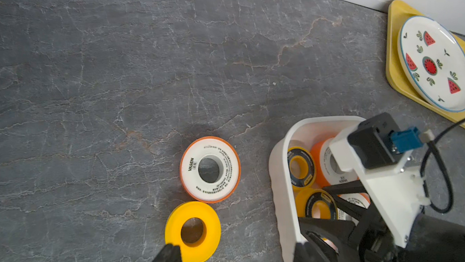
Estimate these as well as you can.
The distance from the fingertips to the yellow spool seen at (193, 232) is 18.5 centimetres.
To be in line with the orange spool seen at (210, 168), the fingertips should slide 3.4 centimetres left.
Moving straight along its axis, the tool tip reaches the level of the orange spool seen at (210, 168) after 17.1 centimetres.
